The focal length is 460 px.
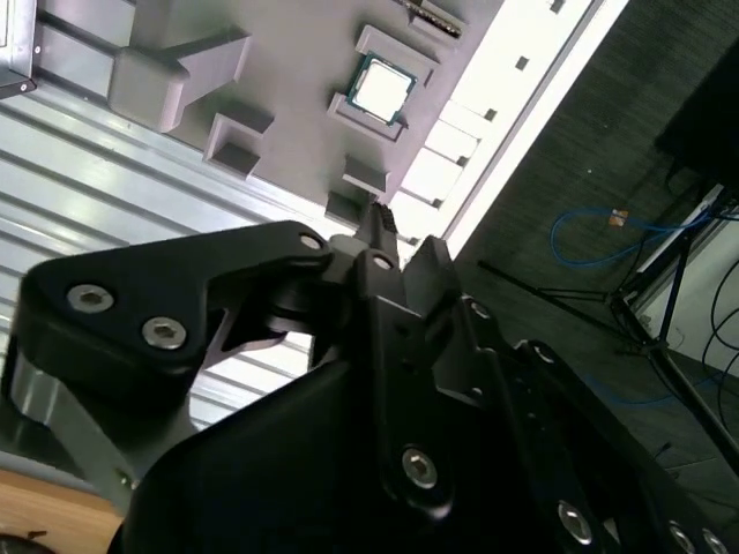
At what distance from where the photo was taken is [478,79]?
328 mm

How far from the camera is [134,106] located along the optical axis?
203 mm

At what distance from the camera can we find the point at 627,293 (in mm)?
1294

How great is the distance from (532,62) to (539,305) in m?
1.24

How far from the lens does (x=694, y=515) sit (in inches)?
3.48

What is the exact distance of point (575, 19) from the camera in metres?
0.31

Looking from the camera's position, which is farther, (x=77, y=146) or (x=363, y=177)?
(x=77, y=146)

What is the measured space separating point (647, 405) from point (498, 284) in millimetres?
808

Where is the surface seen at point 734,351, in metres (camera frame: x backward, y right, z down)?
(-1.361, 1.105, 0.235)

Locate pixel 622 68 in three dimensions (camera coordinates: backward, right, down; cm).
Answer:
(-108.6, 61.2, -49.2)

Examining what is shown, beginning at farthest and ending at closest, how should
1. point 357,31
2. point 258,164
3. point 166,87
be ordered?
point 258,164 → point 357,31 → point 166,87

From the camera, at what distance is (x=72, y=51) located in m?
0.33

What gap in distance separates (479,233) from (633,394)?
0.90 m

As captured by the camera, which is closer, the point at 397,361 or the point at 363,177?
the point at 397,361

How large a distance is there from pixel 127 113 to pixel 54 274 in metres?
0.16

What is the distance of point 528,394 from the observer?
94 millimetres

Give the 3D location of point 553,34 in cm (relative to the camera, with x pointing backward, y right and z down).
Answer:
(-31.1, 12.8, -16.5)

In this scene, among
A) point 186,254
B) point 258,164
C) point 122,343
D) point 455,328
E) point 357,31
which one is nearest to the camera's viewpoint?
point 122,343

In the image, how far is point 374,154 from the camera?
35.3cm

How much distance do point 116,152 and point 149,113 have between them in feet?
0.64

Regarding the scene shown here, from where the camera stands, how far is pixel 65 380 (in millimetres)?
69

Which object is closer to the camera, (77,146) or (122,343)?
(122,343)

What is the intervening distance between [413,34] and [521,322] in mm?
1320
